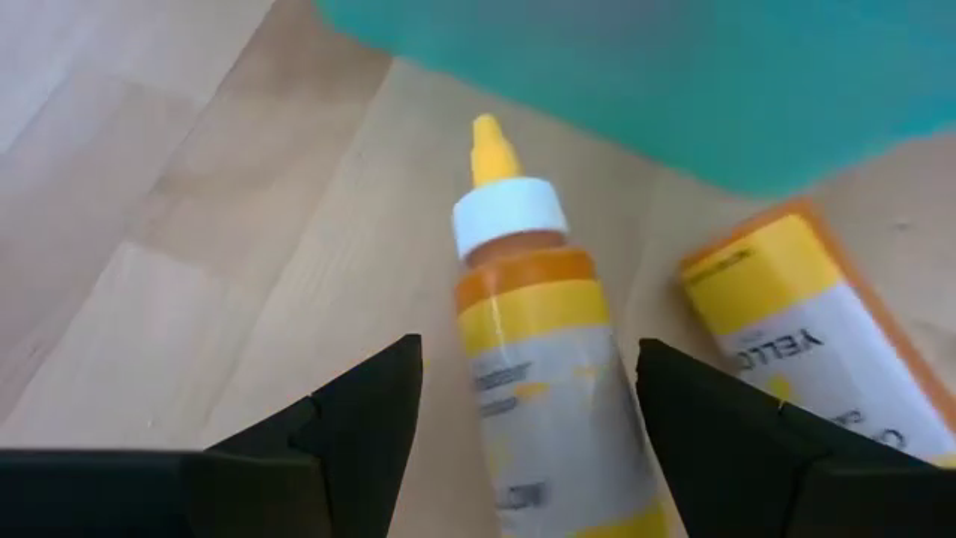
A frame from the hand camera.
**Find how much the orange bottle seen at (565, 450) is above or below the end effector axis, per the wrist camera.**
down by 5 millimeters

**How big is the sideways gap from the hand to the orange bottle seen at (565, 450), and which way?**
right by 5 millimeters

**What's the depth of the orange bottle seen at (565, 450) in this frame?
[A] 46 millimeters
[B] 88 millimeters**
[B]

